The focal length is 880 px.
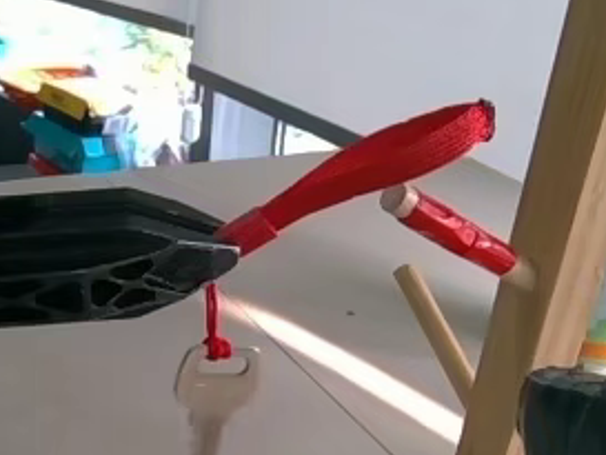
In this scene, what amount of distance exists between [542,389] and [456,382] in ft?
0.731

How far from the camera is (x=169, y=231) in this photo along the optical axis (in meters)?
0.218

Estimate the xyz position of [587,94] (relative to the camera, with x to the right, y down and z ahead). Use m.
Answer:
(0.077, -0.036, 0.268)

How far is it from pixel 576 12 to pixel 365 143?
0.249 ft

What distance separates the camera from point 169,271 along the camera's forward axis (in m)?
0.218

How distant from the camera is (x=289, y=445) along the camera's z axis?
1.516 ft

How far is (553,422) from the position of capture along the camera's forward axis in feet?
0.327

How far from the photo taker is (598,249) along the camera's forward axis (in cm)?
28.7

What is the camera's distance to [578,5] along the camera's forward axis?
262 millimetres

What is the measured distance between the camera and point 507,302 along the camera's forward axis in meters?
0.287

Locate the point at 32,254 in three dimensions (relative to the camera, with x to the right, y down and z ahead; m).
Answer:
(-0.067, 0.006, 0.210)

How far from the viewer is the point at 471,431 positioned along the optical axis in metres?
0.307

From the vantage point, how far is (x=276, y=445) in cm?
46.0

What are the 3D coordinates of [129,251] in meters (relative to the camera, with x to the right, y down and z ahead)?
(-0.043, 0.006, 0.213)

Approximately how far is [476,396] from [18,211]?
16.7 centimetres
